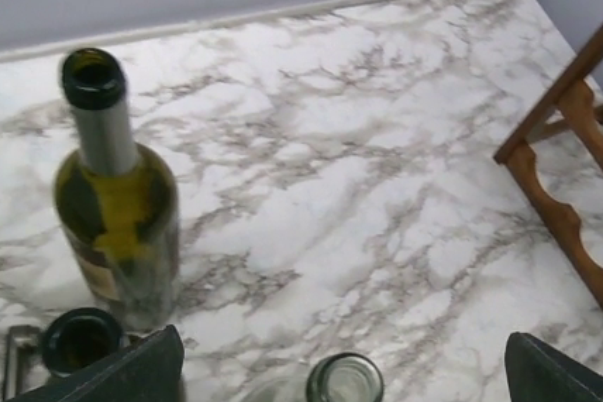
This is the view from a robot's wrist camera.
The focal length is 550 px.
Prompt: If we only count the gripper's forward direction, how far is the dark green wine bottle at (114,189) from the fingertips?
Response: ~16.0 centimetres.

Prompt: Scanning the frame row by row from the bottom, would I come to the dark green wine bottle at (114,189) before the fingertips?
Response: No.

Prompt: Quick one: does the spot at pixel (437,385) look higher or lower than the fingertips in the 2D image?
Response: Lower.

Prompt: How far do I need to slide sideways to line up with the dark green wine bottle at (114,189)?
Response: Left 14.0 centimetres.

